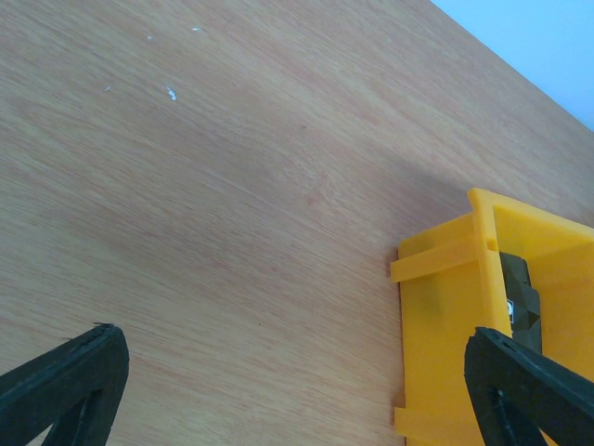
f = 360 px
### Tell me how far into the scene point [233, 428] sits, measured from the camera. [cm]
~17.5 centimetres

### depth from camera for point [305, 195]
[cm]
~24.2 centimetres

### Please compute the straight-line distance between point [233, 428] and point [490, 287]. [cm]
~14.2 centimetres

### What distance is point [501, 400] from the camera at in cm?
~8.0 centimetres

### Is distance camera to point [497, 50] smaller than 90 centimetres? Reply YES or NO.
YES

